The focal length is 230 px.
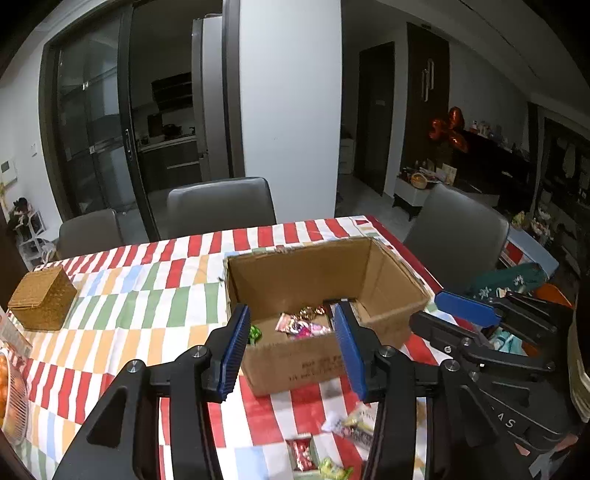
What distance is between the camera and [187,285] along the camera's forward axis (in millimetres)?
467

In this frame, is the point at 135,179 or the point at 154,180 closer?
the point at 135,179

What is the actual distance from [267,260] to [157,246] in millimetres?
464

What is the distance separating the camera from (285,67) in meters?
0.960

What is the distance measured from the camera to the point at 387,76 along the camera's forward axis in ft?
6.530

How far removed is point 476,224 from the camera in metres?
0.591

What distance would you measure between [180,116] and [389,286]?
12.055ft

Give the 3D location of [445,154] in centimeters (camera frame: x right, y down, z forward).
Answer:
(186.7, -118.1, 211.0)

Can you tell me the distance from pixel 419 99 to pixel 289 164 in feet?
6.025

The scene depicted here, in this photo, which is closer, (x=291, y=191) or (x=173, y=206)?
(x=173, y=206)

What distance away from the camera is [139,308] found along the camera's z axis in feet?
1.314

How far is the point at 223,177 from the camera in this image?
56.47 inches

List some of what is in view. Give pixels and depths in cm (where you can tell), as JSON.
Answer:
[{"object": "pink packet", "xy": [298, 325], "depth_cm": 36.5}, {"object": "woven basket", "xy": [42, 297]}, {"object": "green lollipop", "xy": [255, 333]}, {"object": "open cardboard box", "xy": [387, 275], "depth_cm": 32.4}]

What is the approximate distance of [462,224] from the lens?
64.1cm

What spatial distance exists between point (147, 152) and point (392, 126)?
3352mm

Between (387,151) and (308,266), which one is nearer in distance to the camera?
(308,266)

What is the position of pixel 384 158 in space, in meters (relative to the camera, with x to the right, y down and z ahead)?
(1.186, -1.201, 2.585)

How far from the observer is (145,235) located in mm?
1526
